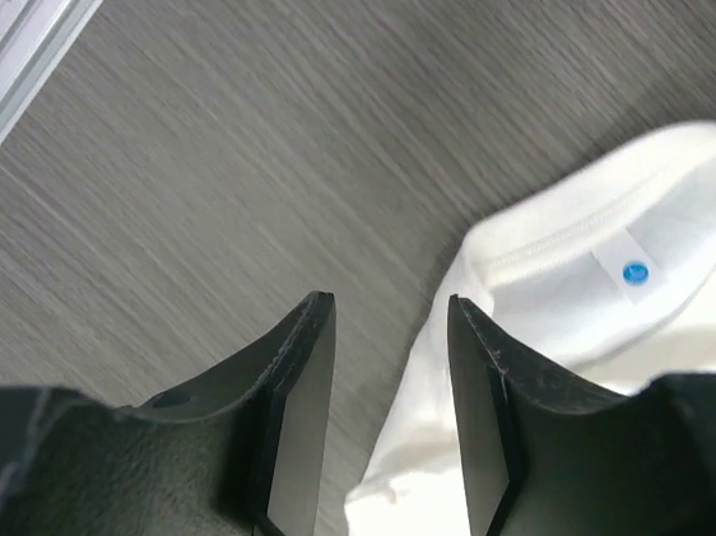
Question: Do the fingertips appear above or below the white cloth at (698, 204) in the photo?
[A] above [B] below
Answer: [B]

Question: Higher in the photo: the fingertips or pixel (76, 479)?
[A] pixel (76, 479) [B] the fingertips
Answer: [B]

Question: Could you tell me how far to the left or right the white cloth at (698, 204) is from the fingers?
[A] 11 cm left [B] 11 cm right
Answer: [B]

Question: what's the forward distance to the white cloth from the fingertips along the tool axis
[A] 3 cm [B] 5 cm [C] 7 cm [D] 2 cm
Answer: [B]

